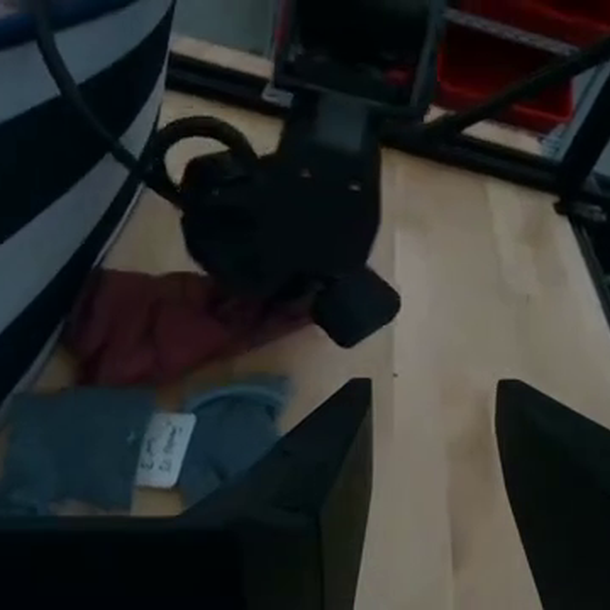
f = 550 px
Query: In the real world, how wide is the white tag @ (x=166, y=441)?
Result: approx. 1.1 in
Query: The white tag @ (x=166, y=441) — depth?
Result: approx. 13.8 in
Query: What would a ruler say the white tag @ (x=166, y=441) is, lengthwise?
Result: approx. 1.9 in
